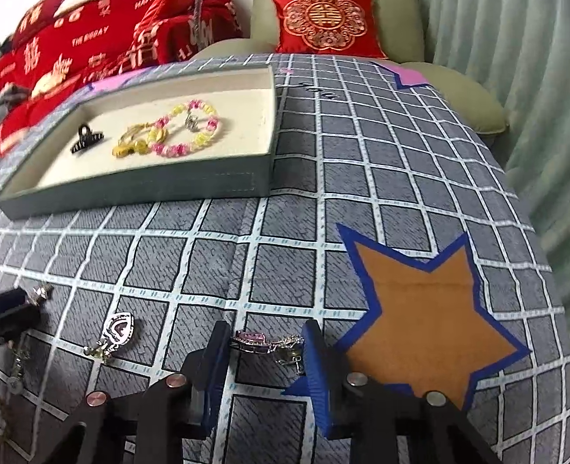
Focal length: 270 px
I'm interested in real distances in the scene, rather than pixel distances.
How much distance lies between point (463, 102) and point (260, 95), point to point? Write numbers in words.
sixty-three centimetres
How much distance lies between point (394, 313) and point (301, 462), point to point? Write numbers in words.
nine centimetres
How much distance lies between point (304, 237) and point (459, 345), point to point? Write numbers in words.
eleven centimetres
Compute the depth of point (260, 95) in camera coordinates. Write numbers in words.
thirty centimetres
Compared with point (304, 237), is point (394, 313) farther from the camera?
no
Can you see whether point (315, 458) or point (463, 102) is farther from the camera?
point (463, 102)
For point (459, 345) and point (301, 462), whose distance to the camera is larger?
point (459, 345)
